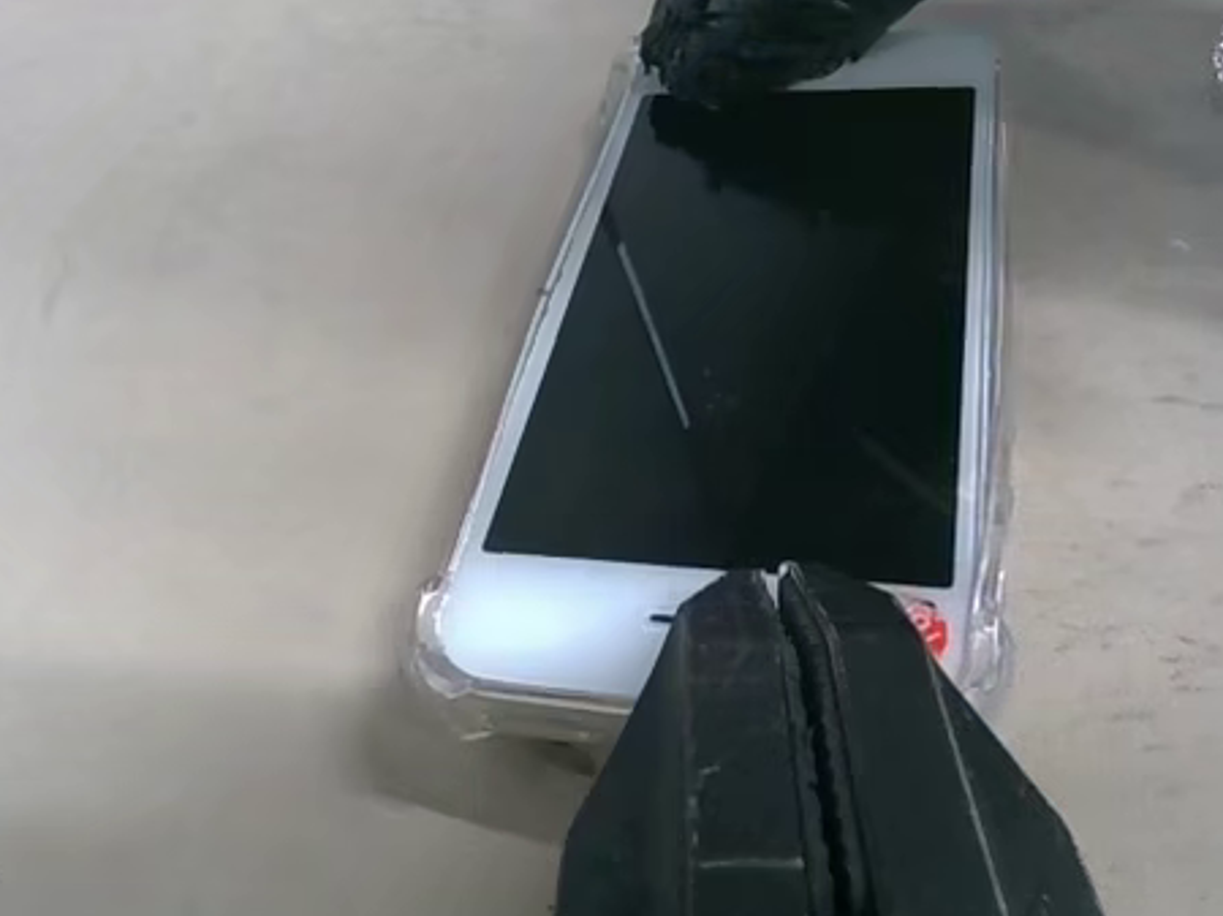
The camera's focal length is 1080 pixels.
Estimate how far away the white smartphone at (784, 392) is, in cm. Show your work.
Actual size ≈ 6.2 cm
Edges: (505, 396), (1002, 389)
Size in the image = √((1002 - 505)² + (396 - 389)²) = 497 px
Distance from the camera = focal length × actual size / size in the image = 1080 × 6.2 / 497 = 13.5 cm
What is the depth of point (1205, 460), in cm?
13.4
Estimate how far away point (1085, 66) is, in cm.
18.0
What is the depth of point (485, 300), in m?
0.150
